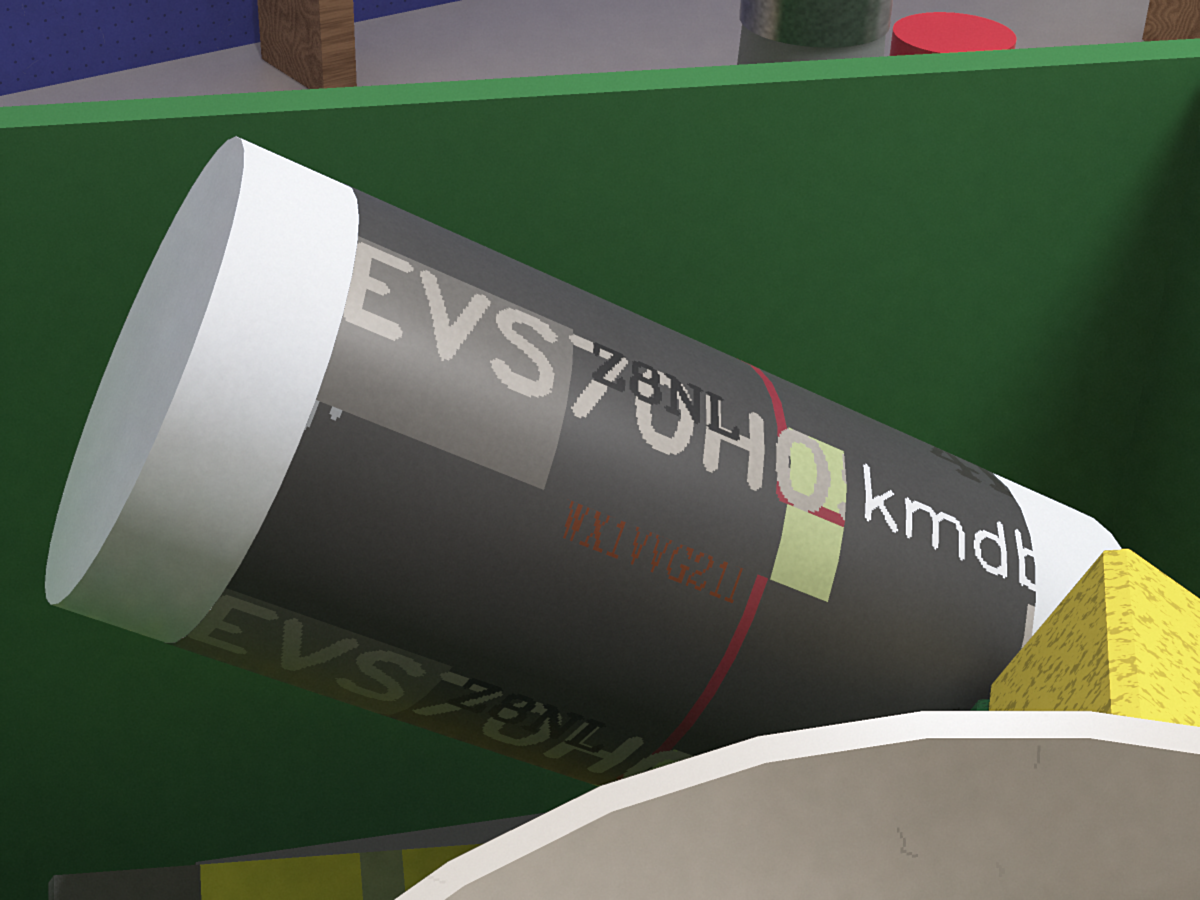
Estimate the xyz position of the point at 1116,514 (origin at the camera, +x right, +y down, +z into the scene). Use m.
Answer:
(0.111, 0.014, 0.398)

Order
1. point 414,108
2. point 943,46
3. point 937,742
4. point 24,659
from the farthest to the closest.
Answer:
point 943,46 > point 24,659 > point 414,108 > point 937,742

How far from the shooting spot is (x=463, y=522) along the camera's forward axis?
219 mm

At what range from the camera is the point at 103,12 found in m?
3.10

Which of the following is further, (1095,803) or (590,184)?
(590,184)

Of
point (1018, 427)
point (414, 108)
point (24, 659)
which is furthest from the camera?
point (1018, 427)

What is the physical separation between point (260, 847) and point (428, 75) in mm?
2897

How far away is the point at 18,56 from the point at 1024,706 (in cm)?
307.2

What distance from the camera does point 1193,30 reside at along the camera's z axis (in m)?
3.34

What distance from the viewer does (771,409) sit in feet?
0.81

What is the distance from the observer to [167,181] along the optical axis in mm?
310

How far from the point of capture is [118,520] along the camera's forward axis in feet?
0.69

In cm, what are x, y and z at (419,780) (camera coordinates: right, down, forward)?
(-3.8, 7.0, 39.4)

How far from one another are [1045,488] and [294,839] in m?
0.18

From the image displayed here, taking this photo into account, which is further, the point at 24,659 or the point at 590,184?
the point at 24,659

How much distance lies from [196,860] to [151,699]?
4.5cm

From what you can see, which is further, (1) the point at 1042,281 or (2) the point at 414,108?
(1) the point at 1042,281

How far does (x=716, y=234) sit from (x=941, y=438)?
71mm

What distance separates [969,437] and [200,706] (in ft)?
0.54

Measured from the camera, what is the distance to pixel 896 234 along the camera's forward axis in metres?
0.35

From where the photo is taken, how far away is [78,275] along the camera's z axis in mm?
315

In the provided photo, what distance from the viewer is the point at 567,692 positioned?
232 millimetres

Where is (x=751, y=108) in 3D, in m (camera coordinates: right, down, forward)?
(0.027, -0.060, 0.327)
